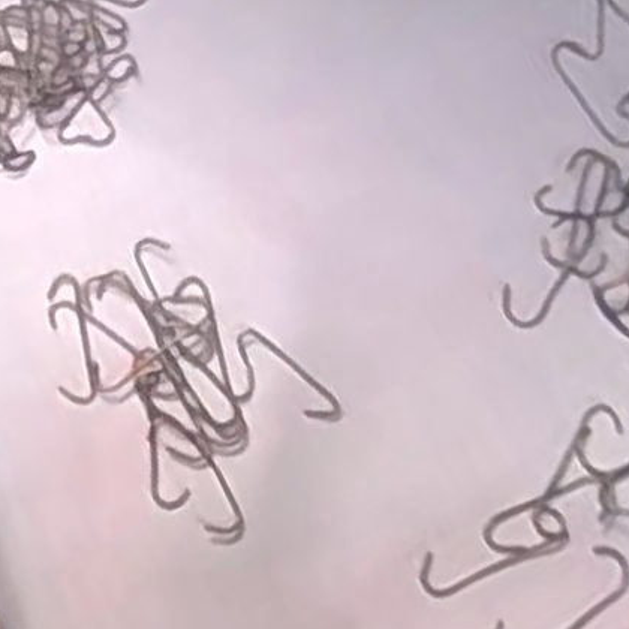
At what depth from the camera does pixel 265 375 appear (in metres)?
0.36

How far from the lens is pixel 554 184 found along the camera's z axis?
39.7 centimetres

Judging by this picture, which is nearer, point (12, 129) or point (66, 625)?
point (66, 625)

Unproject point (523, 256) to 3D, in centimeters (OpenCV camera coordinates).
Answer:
(6.6, -1.9, 38.9)

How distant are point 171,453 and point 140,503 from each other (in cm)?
1.7

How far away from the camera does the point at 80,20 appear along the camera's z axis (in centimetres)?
39.2

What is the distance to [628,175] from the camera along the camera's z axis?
400 mm

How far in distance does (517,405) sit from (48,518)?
145 mm

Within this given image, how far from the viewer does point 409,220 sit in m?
0.39

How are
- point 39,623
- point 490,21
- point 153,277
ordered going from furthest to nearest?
1. point 490,21
2. point 153,277
3. point 39,623

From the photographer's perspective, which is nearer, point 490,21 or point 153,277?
point 153,277

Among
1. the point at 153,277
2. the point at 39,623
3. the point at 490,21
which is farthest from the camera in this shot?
the point at 490,21

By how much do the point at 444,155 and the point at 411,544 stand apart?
0.12 m

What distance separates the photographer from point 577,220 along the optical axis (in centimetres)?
39.4

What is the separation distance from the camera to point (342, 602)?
0.35 m

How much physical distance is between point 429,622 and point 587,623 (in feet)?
0.15

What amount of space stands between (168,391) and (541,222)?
13.2 cm

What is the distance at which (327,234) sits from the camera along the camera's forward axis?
15.05 inches

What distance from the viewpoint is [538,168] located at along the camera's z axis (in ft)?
1.30

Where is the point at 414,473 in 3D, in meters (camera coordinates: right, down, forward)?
(0.029, 0.047, 0.365)

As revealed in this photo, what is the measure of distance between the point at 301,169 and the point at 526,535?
13.1 cm

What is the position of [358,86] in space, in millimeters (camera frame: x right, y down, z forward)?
(15, -76, 399)

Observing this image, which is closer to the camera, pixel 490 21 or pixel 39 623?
pixel 39 623
